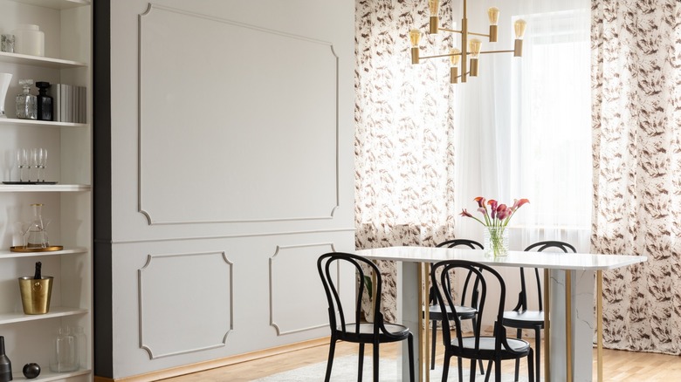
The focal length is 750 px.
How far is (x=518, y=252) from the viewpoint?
4.54 metres

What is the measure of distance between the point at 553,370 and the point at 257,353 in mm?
2335

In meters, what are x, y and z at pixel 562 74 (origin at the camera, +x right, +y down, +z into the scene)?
(1.77, -0.93, 6.00)

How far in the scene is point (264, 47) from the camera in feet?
18.2

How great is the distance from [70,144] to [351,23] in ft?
8.76

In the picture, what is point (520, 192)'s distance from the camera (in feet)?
20.4

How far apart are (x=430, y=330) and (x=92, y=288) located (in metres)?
3.00

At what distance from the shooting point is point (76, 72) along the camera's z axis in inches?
183

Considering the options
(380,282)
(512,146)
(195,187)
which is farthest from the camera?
(512,146)

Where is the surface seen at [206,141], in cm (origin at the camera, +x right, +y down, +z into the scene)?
(-92, -34, 514)

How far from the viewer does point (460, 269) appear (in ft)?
21.5

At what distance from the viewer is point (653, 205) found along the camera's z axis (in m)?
5.61

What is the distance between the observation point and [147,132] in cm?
477

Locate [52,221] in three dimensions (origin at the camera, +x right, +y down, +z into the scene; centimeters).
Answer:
(-179, 19, 468)

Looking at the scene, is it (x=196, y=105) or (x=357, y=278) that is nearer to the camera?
(x=196, y=105)

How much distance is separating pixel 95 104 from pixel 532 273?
3.59 meters

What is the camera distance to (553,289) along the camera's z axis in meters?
3.92

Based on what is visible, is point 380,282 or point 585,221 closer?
point 380,282

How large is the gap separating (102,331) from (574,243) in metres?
3.61

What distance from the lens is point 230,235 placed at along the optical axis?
529 centimetres

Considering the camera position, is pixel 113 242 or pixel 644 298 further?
pixel 644 298

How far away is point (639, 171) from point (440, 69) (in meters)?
1.93

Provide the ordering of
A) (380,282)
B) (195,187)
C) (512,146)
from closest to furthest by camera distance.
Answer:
1. (380,282)
2. (195,187)
3. (512,146)
